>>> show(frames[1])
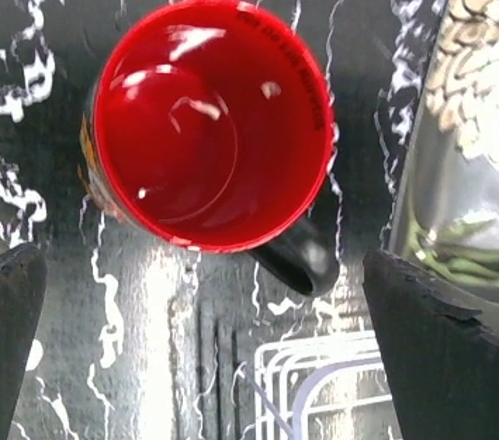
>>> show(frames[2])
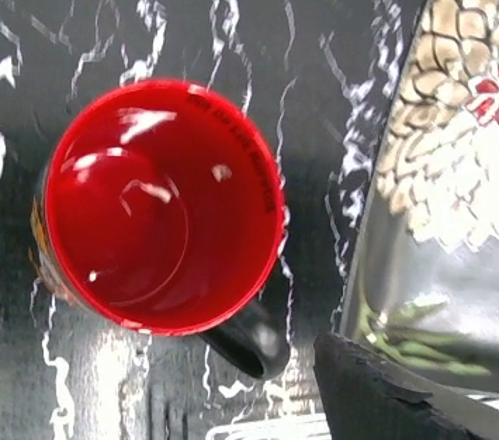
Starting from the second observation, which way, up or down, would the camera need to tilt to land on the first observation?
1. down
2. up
1
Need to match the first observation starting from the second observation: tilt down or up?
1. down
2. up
1
